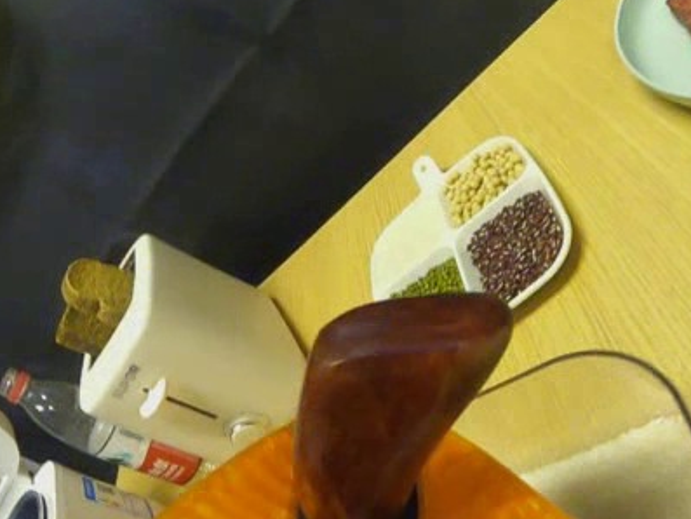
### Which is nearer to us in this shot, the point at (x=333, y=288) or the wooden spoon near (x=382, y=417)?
Looking at the point at (x=333, y=288) and the wooden spoon near (x=382, y=417), the camera sits closer to the wooden spoon near (x=382, y=417).

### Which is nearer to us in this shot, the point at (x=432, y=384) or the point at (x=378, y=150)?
Looking at the point at (x=432, y=384) and the point at (x=378, y=150), the camera sits closer to the point at (x=432, y=384).

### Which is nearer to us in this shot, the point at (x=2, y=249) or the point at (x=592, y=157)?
Looking at the point at (x=2, y=249) and the point at (x=592, y=157), the camera sits closer to the point at (x=592, y=157).

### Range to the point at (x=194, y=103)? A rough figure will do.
The point at (x=194, y=103) lies at roughly 56 cm from the camera.

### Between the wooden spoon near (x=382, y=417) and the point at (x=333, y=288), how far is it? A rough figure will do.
The Euclidean distance from the point at (x=333, y=288) to the wooden spoon near (x=382, y=417) measures 43 cm.

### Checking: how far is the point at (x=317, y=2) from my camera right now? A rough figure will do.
Along the camera's viewing axis, the point at (x=317, y=2) is 50 cm out.

